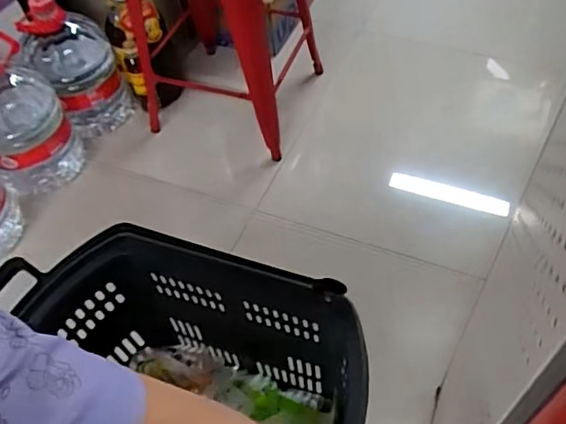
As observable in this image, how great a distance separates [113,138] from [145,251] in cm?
78.2

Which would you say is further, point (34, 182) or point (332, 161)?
point (332, 161)

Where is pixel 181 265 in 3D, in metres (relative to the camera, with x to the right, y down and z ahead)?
(-0.149, 0.080, 0.834)

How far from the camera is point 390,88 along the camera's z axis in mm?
1703

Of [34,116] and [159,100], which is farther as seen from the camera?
[159,100]

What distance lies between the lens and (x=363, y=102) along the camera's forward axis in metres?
1.776

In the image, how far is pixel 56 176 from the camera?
1427 millimetres

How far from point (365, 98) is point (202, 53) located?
545mm

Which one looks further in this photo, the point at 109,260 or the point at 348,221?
the point at 348,221

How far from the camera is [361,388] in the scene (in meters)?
0.681

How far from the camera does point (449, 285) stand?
3.712 ft

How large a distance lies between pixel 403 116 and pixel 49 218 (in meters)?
1.129

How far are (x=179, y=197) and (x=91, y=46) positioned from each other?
44.8 centimetres

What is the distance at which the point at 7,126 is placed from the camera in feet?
4.107

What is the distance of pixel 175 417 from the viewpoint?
0.269 m

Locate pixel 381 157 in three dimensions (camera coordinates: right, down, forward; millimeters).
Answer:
(379, -209, 2001)

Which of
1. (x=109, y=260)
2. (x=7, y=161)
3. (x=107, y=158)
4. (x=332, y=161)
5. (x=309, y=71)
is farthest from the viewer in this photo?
(x=332, y=161)

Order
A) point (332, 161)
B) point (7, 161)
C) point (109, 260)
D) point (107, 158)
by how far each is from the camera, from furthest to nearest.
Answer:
point (332, 161) > point (107, 158) > point (7, 161) > point (109, 260)

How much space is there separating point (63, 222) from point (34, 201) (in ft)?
0.305

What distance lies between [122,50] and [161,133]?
9.88 inches

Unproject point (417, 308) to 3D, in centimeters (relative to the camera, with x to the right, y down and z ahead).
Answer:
(29.1, 20.5, 114.2)

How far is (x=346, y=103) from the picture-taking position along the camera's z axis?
1.790 metres

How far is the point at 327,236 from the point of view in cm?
124.2
